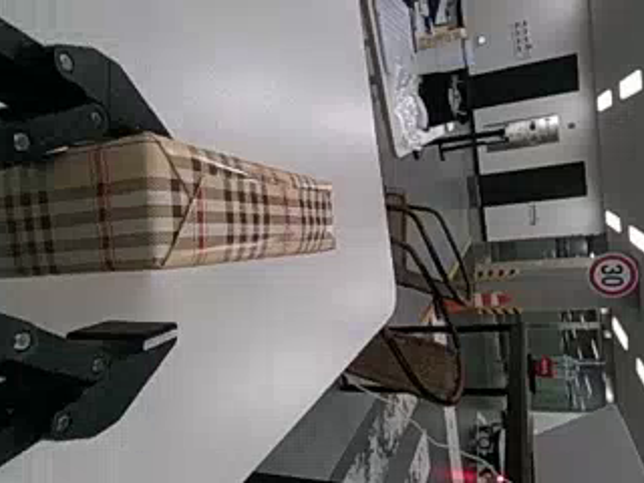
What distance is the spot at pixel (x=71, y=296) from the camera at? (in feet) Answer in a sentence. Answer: From the viewpoint of this photo, the spot at pixel (x=71, y=296) is 0.7 ft away.
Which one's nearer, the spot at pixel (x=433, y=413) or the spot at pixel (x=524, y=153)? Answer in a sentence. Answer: Between the spot at pixel (x=433, y=413) and the spot at pixel (x=524, y=153), the one more in the foreground is the spot at pixel (x=433, y=413).
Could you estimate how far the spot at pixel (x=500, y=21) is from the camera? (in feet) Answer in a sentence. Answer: The z-distance from the camera to the spot at pixel (x=500, y=21) is 28.9 ft.
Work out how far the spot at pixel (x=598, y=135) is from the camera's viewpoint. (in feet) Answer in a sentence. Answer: The photo places the spot at pixel (x=598, y=135) at a depth of 27.8 ft.
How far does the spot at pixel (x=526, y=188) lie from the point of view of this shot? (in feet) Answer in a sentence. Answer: The photo places the spot at pixel (x=526, y=188) at a depth of 30.2 ft.
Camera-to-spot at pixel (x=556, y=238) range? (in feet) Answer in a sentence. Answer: The distance between the lens and the spot at pixel (x=556, y=238) is 30.0 ft.
